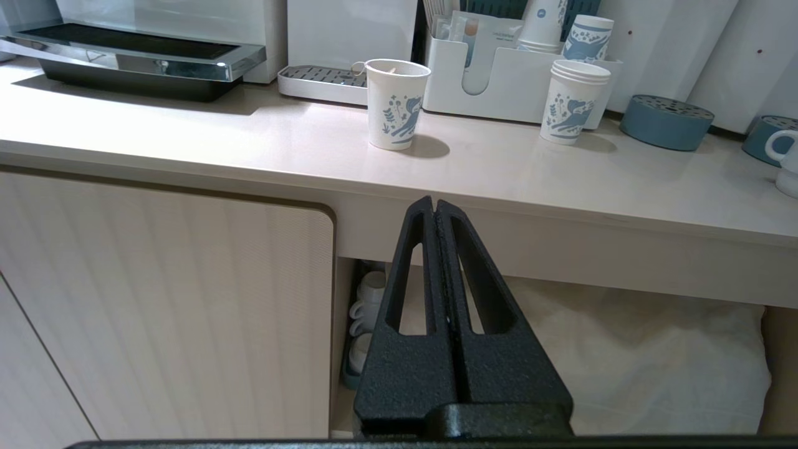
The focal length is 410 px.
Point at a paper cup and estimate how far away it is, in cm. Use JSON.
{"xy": [394, 77], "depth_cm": 42.7}
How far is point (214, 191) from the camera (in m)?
0.42
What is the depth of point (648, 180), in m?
0.50
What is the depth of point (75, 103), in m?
0.49
